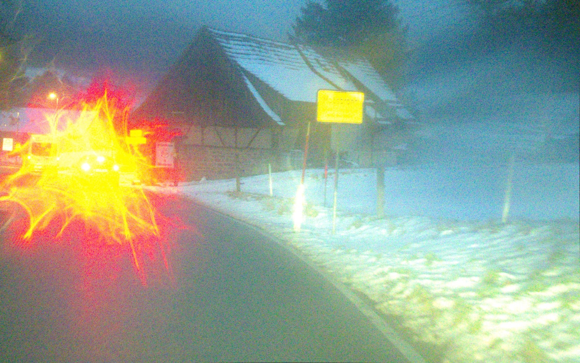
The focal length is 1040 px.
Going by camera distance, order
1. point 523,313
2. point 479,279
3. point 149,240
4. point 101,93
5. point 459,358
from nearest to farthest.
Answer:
1. point 459,358
2. point 523,313
3. point 479,279
4. point 149,240
5. point 101,93

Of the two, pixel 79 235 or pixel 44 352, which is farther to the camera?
pixel 79 235

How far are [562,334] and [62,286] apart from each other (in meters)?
6.76

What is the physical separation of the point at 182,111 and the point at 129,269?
43866mm

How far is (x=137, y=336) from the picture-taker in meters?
8.98

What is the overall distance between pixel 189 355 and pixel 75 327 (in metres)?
1.95

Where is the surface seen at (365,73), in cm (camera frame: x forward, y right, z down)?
(2024, 151, -201)

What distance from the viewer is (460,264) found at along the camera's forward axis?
12.5 meters

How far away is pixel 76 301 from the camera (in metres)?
11.1

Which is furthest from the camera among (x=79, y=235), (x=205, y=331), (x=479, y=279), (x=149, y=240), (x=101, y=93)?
(x=101, y=93)

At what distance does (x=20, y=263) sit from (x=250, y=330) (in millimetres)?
7171

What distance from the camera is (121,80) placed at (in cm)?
5317

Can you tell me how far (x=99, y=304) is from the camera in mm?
11240

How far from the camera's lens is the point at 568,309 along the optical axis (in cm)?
838

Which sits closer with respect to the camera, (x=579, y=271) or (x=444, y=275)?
(x=579, y=271)

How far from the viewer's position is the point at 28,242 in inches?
755

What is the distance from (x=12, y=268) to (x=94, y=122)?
128 feet

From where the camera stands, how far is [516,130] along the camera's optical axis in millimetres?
67248

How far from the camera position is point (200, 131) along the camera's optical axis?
57.2 metres

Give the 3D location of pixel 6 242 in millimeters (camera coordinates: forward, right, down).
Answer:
(19452, -5288, 1207)

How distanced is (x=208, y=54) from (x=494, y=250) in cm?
4498

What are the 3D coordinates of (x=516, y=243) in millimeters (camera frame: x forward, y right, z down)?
(13373, 2945, 835)
